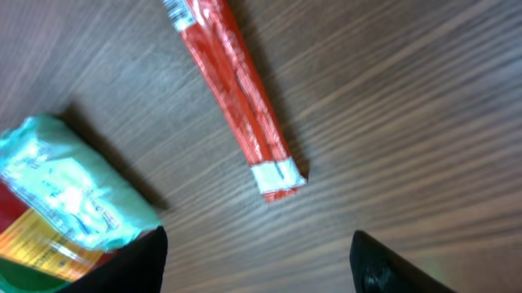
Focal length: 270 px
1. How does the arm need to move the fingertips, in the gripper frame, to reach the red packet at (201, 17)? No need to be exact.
3 cm left, 7 cm up and 6 cm forward to reach the red packet at (201, 17).
